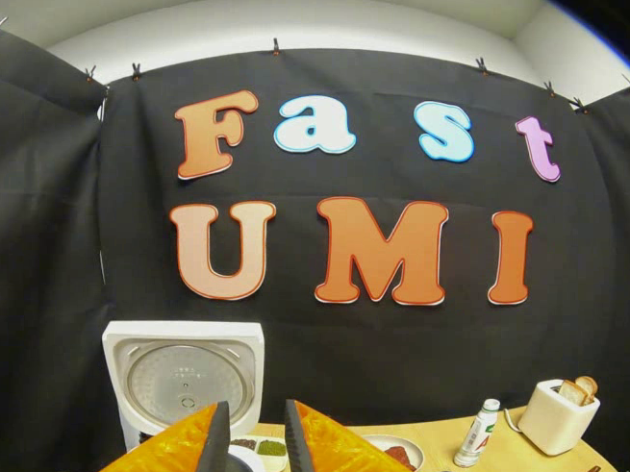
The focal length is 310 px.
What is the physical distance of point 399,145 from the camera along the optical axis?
2.819ft

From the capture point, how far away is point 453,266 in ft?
2.658

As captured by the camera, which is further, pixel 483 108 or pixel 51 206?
pixel 483 108

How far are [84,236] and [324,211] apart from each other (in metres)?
0.780

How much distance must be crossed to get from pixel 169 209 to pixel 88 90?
0.714m

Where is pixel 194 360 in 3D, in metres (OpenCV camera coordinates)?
(-0.170, 0.204, 0.383)

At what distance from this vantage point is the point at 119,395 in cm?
35.0

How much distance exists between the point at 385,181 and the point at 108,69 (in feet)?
4.206

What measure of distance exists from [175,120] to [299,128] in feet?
1.439

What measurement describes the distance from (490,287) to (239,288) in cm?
74.6

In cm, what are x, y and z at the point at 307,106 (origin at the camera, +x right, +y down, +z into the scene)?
(-0.5, -46.6, 89.5)

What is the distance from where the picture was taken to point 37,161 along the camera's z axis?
0.612 meters

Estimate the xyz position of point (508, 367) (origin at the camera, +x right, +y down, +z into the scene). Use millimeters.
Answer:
(649, 427, 761)

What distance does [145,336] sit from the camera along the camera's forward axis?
353 mm

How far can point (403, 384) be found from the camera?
78.2cm

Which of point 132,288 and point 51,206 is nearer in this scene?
point 51,206

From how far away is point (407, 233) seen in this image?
0.823m

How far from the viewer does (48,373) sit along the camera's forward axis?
20.82 inches

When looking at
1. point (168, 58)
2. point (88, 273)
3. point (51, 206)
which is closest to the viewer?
point (51, 206)

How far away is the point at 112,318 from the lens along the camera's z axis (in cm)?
87.4

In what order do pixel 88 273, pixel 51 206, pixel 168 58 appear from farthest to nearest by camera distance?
pixel 168 58 > pixel 88 273 > pixel 51 206

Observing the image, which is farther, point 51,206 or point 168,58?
point 168,58

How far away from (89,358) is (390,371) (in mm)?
957
